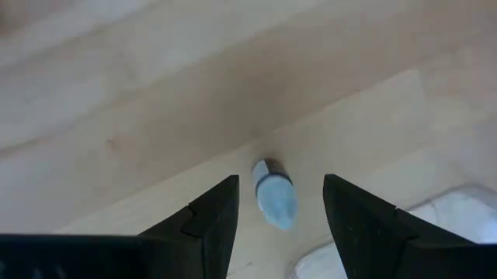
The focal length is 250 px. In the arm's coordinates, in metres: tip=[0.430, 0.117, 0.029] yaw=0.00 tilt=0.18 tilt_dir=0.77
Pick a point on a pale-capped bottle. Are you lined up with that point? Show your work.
Pale-capped bottle: at (273, 194)
Where the gripper would land: (259, 159)
Gap right in the image ~ 0.004 m
Gap up in the image ~ -0.013 m
Image right, in the arm's axes = (cos(yaw), sin(yaw)) = (cos(0.00), sin(0.00)) = (1.000, 0.000)
Image up, in the arm's axes = (-sin(yaw), cos(yaw)) = (0.000, 1.000)
Move = gap right * image right + gap up * image up = 0.004 * (1.000, 0.000) + (-0.013) * (0.000, 1.000) = (0.004, -0.013) m
Target = tip + move = (0.430, 0.117) + (0.004, -0.013) = (0.434, 0.104) m
Length of the move = sqrt(0.004**2 + (-0.013)**2) = 0.014 m
Lined up (within 0.02 m)? 0.014 < 0.02, so yes
